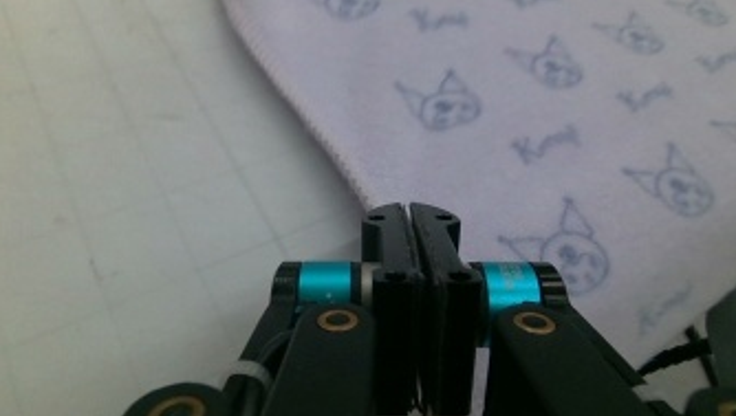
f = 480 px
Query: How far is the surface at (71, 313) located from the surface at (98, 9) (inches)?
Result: approximately 4.1 inches
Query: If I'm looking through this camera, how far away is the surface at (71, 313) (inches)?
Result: approximately 3.9 inches
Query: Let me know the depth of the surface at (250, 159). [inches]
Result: approximately 5.2 inches
